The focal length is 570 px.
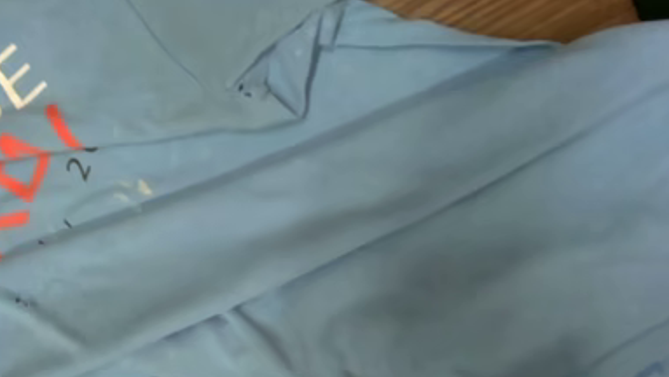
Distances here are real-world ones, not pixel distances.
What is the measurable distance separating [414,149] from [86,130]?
0.181 metres

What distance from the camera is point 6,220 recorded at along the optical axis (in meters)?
0.313

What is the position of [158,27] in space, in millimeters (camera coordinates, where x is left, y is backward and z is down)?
(96, -304, -88)

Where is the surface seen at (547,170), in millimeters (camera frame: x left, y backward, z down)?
(-104, -303, -8)

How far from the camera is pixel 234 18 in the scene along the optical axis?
0.991 feet

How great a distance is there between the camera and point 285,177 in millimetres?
307

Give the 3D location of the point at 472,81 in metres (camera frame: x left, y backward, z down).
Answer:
(-0.067, -0.301, -0.053)

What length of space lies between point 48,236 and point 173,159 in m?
0.091

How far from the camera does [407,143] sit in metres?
0.304

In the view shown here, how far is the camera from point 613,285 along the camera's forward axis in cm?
30.6

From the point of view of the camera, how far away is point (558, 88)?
0.985 feet

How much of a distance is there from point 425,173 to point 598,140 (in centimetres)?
8.3

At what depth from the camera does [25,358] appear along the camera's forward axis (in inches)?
12.51

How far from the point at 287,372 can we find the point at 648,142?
0.217 metres

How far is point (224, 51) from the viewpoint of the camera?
0.303 meters

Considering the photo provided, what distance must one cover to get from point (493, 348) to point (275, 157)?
154 mm

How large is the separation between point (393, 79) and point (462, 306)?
0.406 feet

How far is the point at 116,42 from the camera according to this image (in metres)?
0.305
